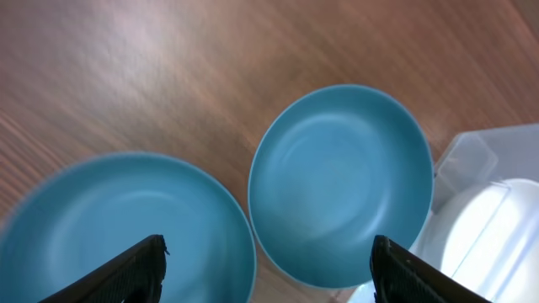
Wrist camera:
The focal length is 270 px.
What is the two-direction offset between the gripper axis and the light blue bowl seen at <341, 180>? right by 80 millimetres, then down by 92 millimetres
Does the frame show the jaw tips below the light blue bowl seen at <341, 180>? yes
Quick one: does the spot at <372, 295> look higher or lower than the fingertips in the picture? lower
